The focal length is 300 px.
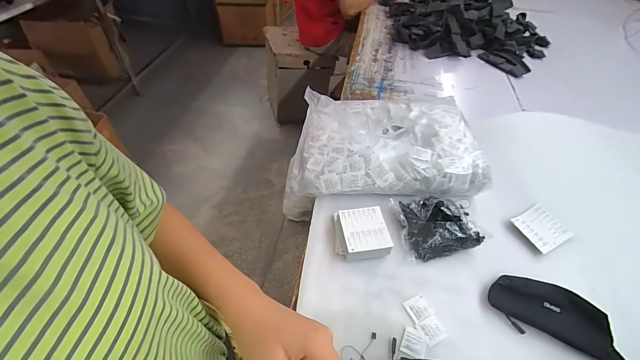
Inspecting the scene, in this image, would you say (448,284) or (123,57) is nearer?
(448,284)

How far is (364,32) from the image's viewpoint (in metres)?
1.407

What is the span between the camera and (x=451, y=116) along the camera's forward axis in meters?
0.815

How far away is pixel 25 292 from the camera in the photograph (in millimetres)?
151

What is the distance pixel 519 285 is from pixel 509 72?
0.930m

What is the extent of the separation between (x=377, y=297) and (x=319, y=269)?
12.3 cm

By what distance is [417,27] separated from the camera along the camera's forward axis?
4.439 ft

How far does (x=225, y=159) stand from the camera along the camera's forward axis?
202.9cm

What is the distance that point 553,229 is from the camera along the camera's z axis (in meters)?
0.662

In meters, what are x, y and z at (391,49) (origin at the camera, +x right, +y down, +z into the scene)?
(0.311, -0.568, 1.317)

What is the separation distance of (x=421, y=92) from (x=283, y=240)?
3.109ft

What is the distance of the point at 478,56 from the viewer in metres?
1.267

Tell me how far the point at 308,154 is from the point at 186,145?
1.718 m

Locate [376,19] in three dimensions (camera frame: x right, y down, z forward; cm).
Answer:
(28.7, -82.1, 154.5)

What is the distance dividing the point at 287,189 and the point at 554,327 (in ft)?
3.954

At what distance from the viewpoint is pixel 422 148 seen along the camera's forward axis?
723 mm

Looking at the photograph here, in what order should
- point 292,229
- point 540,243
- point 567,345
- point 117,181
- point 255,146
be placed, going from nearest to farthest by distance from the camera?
point 117,181
point 567,345
point 540,243
point 292,229
point 255,146

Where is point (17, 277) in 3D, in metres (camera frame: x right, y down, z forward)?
(-0.149, 0.048, 0.149)

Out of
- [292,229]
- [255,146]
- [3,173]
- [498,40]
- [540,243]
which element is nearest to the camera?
[3,173]

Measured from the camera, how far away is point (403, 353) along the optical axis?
0.500 meters

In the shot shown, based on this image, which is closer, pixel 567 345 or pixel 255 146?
pixel 567 345

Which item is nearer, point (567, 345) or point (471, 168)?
point (567, 345)

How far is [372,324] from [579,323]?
1.166 feet
